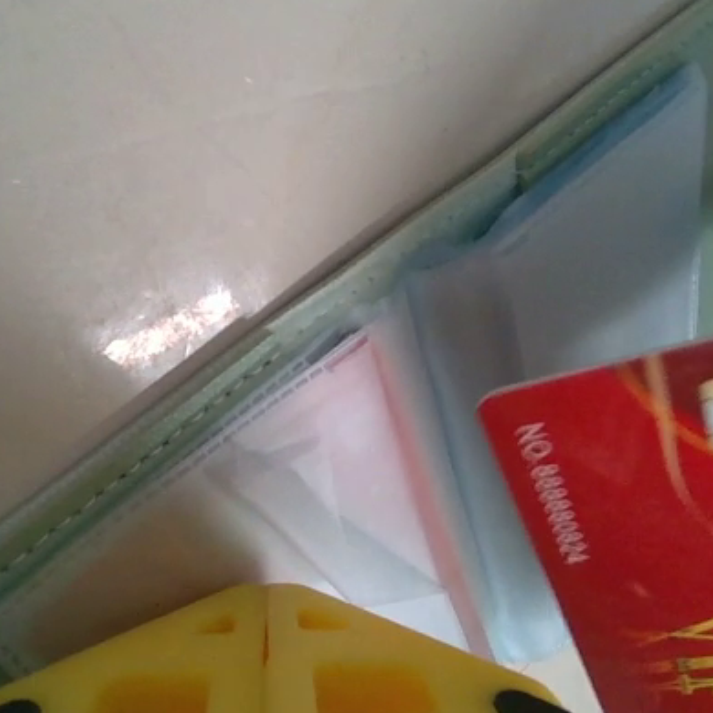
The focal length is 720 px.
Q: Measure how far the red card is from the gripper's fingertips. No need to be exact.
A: 54 millimeters
